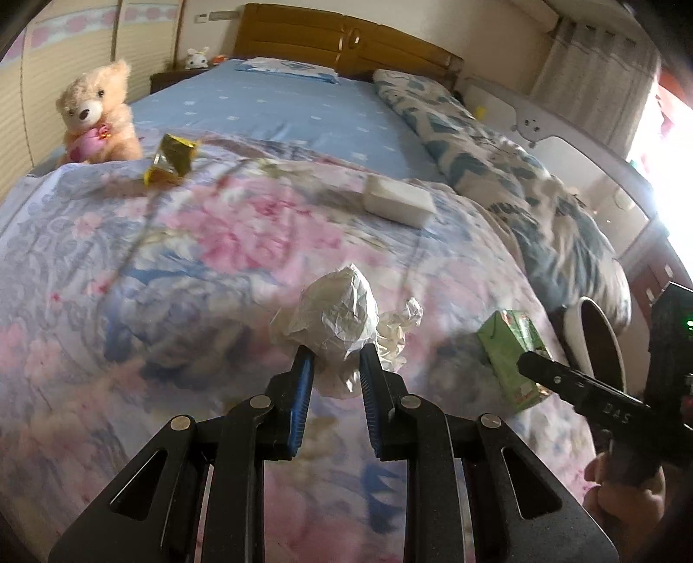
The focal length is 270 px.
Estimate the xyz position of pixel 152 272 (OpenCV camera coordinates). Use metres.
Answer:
(-0.141, -0.009, 0.174)

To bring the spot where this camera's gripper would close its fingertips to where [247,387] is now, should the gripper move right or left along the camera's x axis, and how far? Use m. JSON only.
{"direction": "left", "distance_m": 0.050}

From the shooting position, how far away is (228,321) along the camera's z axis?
164mm

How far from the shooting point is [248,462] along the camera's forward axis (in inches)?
1.97

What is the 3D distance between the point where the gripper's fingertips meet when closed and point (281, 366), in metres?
0.044

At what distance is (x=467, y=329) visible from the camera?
8.40 inches

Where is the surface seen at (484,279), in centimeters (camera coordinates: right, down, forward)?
(17.1, -0.6, 26.8)

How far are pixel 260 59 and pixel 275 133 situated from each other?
1.501 meters

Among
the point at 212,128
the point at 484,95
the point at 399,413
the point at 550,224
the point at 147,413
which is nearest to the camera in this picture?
the point at 399,413

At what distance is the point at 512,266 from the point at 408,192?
0.179 m

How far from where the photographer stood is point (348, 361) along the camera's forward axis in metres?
0.112

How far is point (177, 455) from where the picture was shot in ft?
0.159

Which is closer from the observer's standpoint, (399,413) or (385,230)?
(399,413)

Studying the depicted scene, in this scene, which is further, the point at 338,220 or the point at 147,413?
the point at 338,220

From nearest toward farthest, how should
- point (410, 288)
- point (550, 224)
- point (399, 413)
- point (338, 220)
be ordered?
point (399, 413)
point (410, 288)
point (338, 220)
point (550, 224)

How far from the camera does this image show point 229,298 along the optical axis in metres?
0.179

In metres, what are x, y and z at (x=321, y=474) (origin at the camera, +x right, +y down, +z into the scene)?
(-0.007, 0.105, 0.120)

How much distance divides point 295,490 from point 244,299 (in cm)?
13.0

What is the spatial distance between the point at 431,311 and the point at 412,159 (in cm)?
62.5

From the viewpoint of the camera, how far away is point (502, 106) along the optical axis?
115.1 cm

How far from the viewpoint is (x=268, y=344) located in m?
0.163

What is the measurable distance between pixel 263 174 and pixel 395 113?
3.763 ft

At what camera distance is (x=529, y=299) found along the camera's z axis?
0.882 feet

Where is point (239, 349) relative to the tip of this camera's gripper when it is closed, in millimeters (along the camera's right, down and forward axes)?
(-58, 6, 24)

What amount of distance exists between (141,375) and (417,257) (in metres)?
0.254

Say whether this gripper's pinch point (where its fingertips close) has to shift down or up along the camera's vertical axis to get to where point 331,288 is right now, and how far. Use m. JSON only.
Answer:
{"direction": "up", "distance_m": 0.033}
